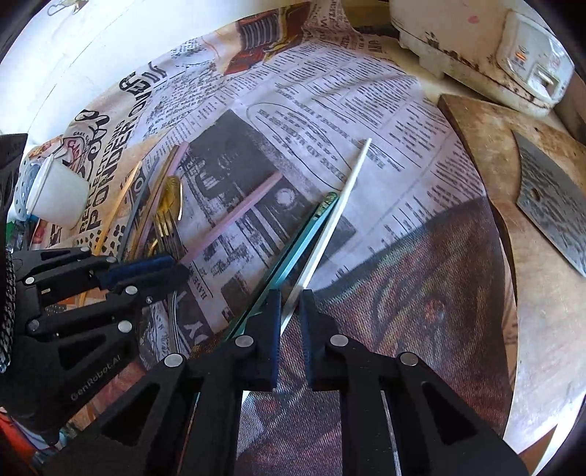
How distant is the surface at (152, 257) from the surface at (311, 222)? Reply in plain English.
I get 107 mm.
How far off is the surface at (437, 194) from whoever took this picture? Reply in plain English.
122 mm or so.
I want to know how far the surface at (311, 222) is from the camera. Reply in plain English.
136 mm.
Does the gap between the lens and the surface at (152, 257) exceed 70 mm? Yes or no?
yes
Do you think the surface at (175, 253) or the surface at (397, 203) is closer to the camera? Reply in plain English.
The surface at (397, 203) is closer.
